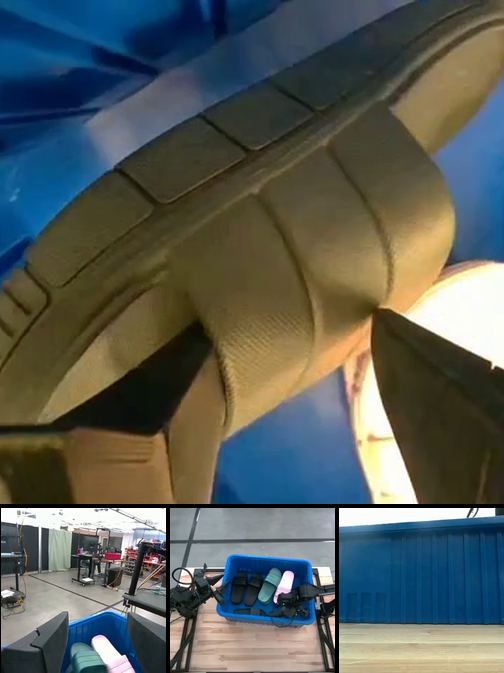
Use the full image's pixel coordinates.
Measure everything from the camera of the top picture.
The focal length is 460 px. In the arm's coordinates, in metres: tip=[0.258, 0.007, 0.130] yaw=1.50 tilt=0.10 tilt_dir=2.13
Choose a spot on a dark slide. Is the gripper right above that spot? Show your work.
Dark slide: at (244, 237)
Spot straight below the gripper: (312, 327)
Error right in the picture ≈ -0.016 m
Error up in the picture ≈ 0.024 m
Picture right, in the arm's axes = (cos(yaw), sin(yaw)) = (cos(1.50), sin(1.50)) = (0.071, 0.997)
Picture up, in the arm's axes = (-sin(yaw), cos(yaw)) = (-0.997, 0.071)
Move = error right × picture right + error up × picture up = -0.016 × (0.071, 0.997) + 0.024 × (-0.997, 0.071) = (-0.025, -0.014) m
Goal = tip + move = (0.258, 0.007) + (-0.025, -0.014) = (0.233, -0.007) m
Length of the move = √((-0.025)² + (-0.014)²) = 0.029 m
Lined up (within 0.02 m)? 0.029 ≥ 0.02, so no
